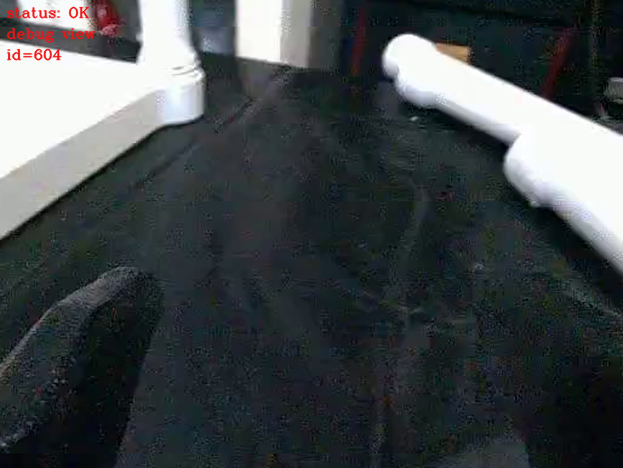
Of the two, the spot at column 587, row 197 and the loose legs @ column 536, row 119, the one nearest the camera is the spot at column 587, row 197.
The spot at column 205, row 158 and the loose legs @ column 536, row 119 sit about 28.0cm from each other.
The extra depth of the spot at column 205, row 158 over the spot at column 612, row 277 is 9.6cm.
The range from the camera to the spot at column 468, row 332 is 25.7cm.
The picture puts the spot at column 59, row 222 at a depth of 31.4cm.
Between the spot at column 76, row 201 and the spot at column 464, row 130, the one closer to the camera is the spot at column 76, row 201.
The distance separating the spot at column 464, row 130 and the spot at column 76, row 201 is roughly 35.7cm.
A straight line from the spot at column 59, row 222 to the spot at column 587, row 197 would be 34.6cm long.
